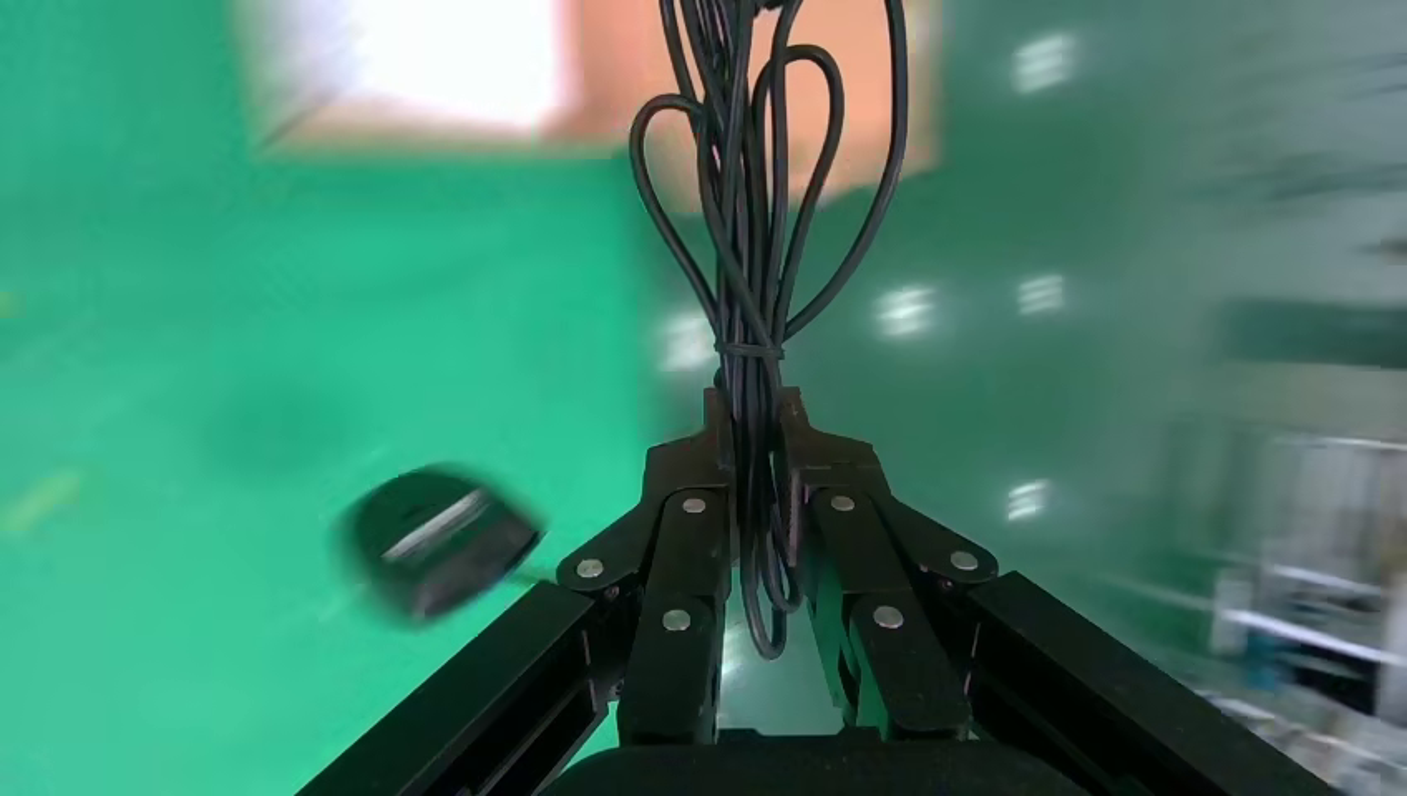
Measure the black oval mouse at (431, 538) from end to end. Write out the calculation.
True size ≈ 7.2 cm
Opposite edges: (372, 578), (496, 496)
Apparent size = √((496 - 372)² + (578 - 496)²) = 149 px
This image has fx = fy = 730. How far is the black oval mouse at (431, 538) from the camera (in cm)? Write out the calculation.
Depth = focal length · true size / apparent size = 730 · 7.2 / 149 = 35.3 cm
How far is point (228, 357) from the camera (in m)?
0.336
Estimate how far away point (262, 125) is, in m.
0.328
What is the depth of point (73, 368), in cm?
30.4
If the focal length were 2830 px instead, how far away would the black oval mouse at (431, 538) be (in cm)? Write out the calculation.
Depth = focal length · true size / apparent size = 2830 · 7.2 / 149 = 136.8 cm
